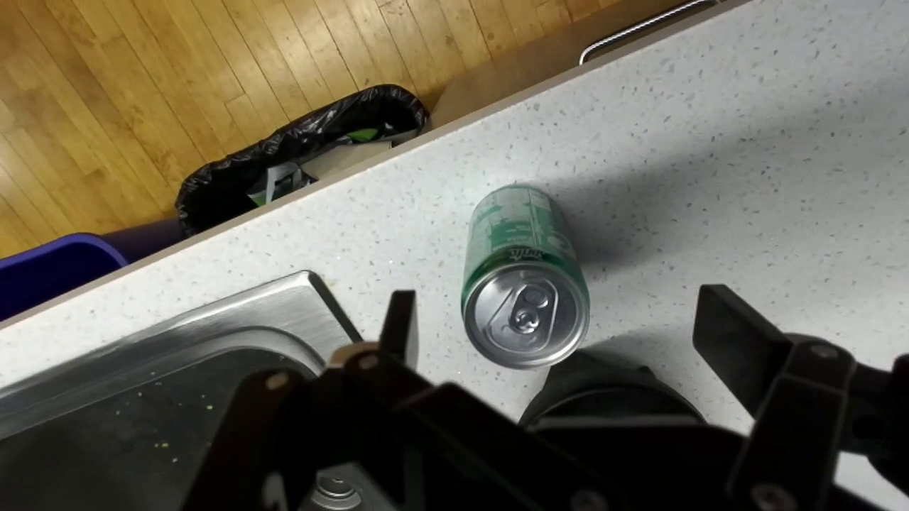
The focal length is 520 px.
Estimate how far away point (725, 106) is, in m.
0.278
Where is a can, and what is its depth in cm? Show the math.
Position in the image: (525, 299)
Edge pixels: (464, 276), (582, 276)
Span in the image = 582 − 464 = 118 px
True span ≈ 5.1 cm
Distance = focal length × true span ÷ span in the image = 520 × 5.1 ÷ 118 = 22.5 cm
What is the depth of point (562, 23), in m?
1.023
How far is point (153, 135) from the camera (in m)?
1.208
